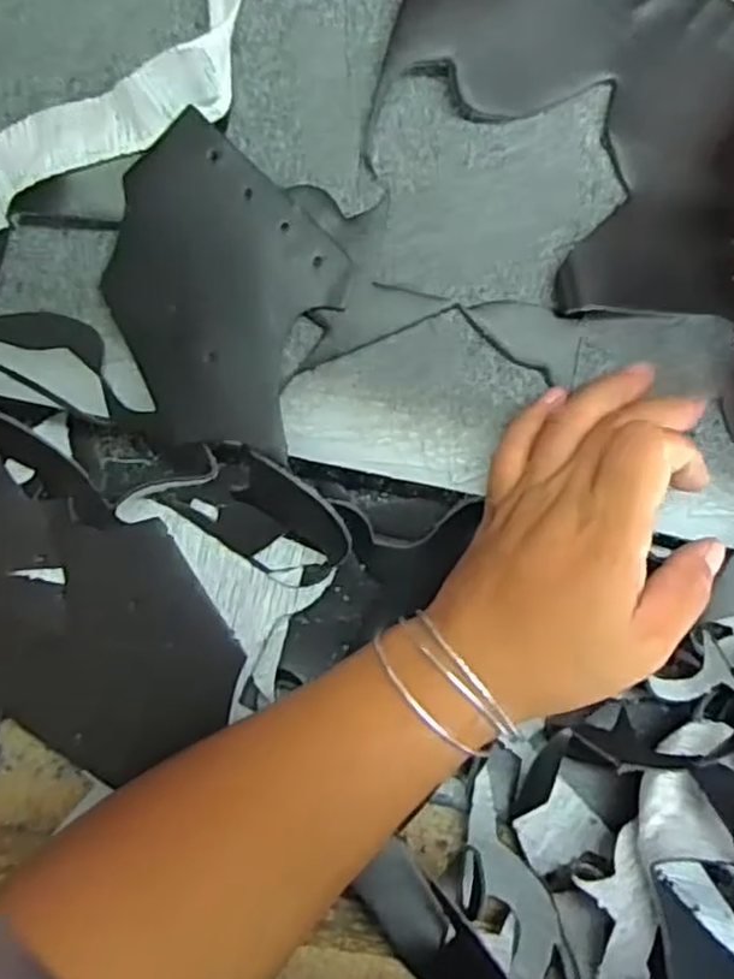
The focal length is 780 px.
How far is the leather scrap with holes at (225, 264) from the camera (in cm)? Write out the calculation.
Endpoints: (256, 166), (161, 439)
Real span ≈ 12.3 cm
Span in the image = √((256 - 161)² + (439 - 166)²) = 289 px
Depth = focal length · real span / span in the image = 780 · 12.3 / 289 = 33.2 cm
